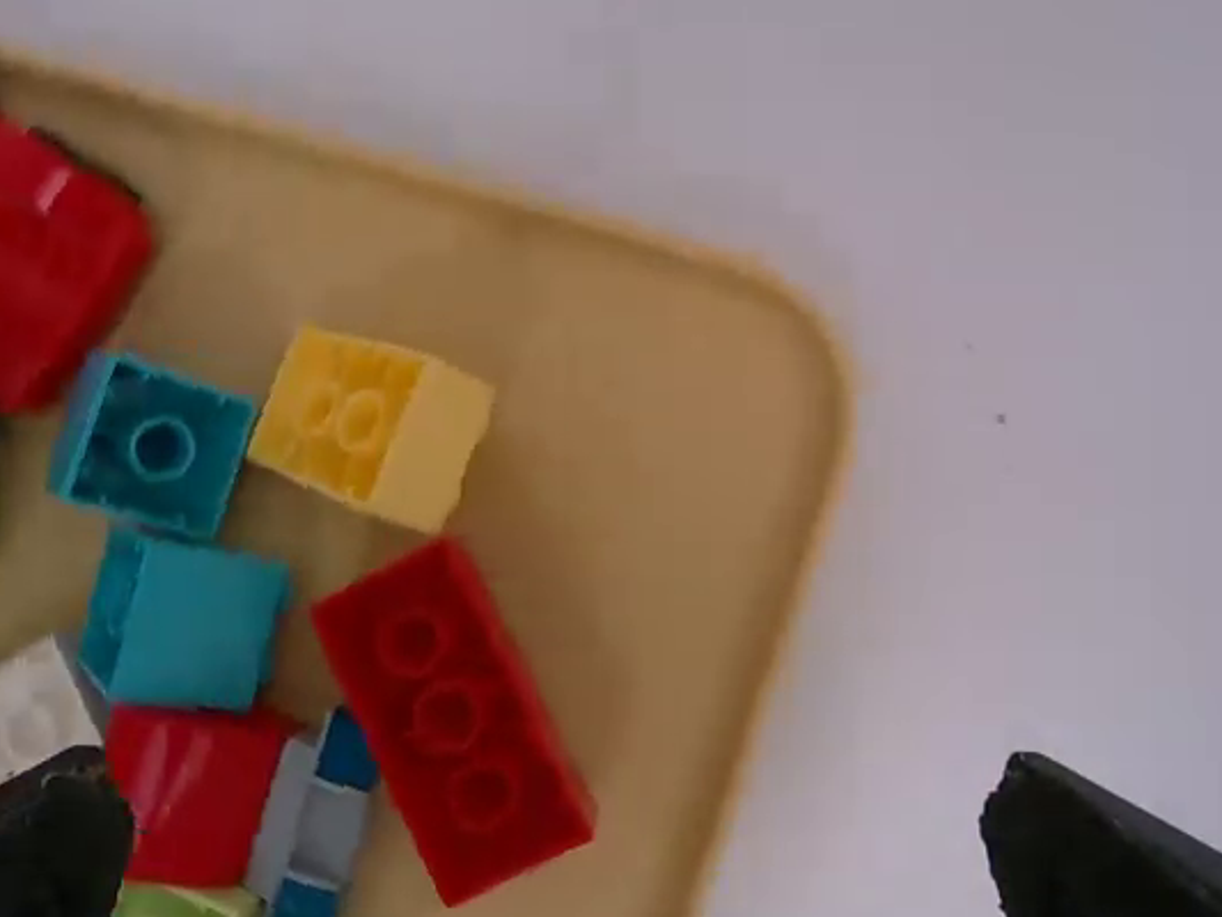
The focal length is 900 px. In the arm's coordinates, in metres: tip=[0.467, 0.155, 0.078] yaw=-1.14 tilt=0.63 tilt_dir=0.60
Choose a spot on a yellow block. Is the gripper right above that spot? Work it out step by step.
Yellow block: at (372, 422)
Going straight down, the gripper lands at: (605, 710)
Gap right in the picture ≈ -0.045 m
Gap up in the picture ≈ 0.059 m
Picture right, in the arm's axes = (cos(yaw), sin(yaw)) = (cos(-1.14), sin(-1.14)) = (0.418, -0.909)
Picture up, in the arm's axes = (-sin(yaw), cos(yaw)) = (0.909, 0.418)
Move = gap right × picture right + gap up × picture up = -0.045 × (0.418, -0.909) + 0.059 × (0.909, 0.418) = (0.035, 0.066) m
Target = tip + move = (0.467, 0.155) + (0.035, 0.066) = (0.502, 0.221) m
Distance to move = √(0.035² + 0.066²) = 0.075 m
Lined up (within 0.02 m)? 0.075 ≥ 0.02, so no
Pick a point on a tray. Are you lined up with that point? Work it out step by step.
Tray: at (652, 473)
Going straight down, the gripper lands at: (605, 710)
Gap right in the picture ≈ 0.010 m
Gap up in the picture ≈ 0.051 m
Picture right, in the arm's axes = (cos(yaw), sin(yaw)) = (cos(-1.14), sin(-1.14)) = (0.418, -0.909)
Picture up, in the arm's axes = (-sin(yaw), cos(yaw)) = (0.909, 0.418)
Move = gap right × picture right + gap up × picture up = 0.010 × (0.418, -0.909) + 0.051 × (0.909, 0.418) = (0.051, 0.012) m
Target = tip + move = (0.467, 0.155) + (0.051, 0.012) = (0.518, 0.167) m
Distance to move = √(0.051² + 0.012²) = 0.052 m
Lined up (within 0.02 m)? 0.052 ≥ 0.02, so no
